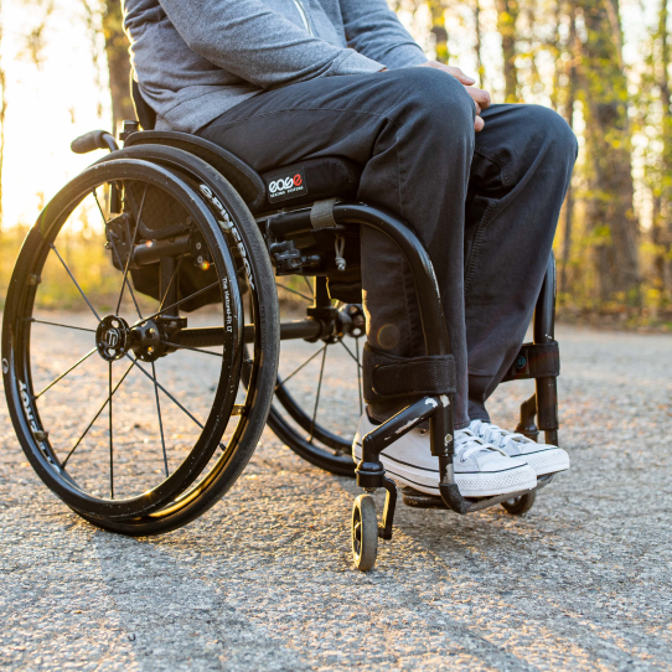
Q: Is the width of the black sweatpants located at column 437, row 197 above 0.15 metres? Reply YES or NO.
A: YES.
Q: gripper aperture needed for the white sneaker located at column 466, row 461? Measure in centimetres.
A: I'd put it at 9.4 centimetres.
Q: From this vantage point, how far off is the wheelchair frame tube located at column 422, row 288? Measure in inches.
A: 62.9 inches.
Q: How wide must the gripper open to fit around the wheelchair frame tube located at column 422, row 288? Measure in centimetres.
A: Around 2.9 centimetres across.
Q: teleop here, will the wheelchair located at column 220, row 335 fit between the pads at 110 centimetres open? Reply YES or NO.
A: YES.
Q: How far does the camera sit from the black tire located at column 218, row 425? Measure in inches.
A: Estimated at 64.1 inches.
